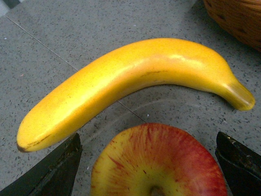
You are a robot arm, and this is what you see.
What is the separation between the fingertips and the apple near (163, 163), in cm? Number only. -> 2.9
